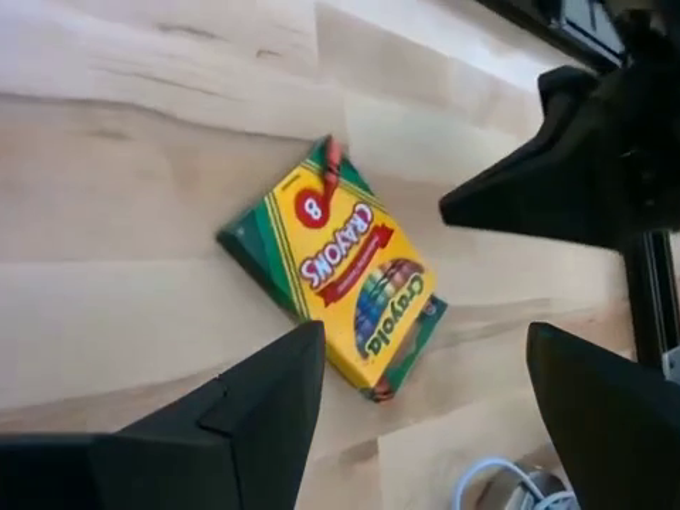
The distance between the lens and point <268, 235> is 18.9 centimeters.
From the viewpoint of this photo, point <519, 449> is 28.3 centimeters away.
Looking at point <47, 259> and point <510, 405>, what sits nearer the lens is point <47, 259>.
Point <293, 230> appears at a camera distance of 19.5 centimeters.
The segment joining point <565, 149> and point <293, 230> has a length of 11.6 centimeters.
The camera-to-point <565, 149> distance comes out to 17.6 centimeters.
